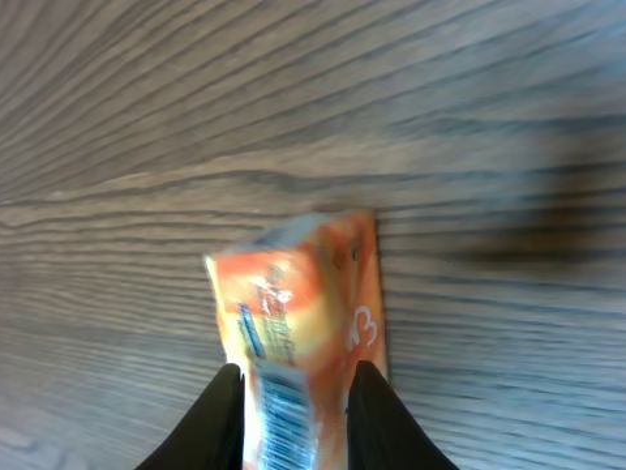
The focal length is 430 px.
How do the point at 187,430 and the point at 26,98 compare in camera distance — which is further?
the point at 26,98

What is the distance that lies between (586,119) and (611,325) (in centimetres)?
5.0

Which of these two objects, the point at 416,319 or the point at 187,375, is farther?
the point at 187,375

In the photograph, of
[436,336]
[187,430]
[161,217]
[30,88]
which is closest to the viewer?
[187,430]

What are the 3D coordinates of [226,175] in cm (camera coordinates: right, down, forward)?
(-3.2, -2.2, 15.4)

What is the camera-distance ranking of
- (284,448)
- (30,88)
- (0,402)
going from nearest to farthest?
(284,448) < (30,88) < (0,402)

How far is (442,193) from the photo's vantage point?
0.391 ft

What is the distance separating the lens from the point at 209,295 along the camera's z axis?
6.74 inches

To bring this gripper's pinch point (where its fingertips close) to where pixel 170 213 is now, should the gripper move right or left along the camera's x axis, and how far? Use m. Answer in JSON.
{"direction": "left", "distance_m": 0.053}

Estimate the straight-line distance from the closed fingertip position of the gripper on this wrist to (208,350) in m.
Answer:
0.09

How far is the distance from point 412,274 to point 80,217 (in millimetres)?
164

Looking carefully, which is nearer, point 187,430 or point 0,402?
point 187,430

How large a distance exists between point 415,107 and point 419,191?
0.02m

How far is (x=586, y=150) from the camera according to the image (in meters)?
0.10

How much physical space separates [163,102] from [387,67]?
0.293 feet

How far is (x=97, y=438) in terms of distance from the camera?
240mm

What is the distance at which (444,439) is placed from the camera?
13.5 centimetres

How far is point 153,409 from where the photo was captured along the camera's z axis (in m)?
0.21

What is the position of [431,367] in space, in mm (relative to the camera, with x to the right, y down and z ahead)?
(36, 41, 132)

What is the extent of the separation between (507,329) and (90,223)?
0.18m

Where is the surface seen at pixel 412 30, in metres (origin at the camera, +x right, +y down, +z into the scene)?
(0.026, -0.054, 0.114)

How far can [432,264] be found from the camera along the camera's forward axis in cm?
12.5

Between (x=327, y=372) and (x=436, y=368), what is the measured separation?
0.06 m

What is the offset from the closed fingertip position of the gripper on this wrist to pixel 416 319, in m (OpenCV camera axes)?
(0.038, -0.008, 0.036)

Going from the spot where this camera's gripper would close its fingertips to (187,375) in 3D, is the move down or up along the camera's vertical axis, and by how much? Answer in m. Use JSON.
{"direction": "down", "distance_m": 0.030}

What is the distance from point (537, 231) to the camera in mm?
110

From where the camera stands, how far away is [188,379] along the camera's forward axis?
0.19 metres
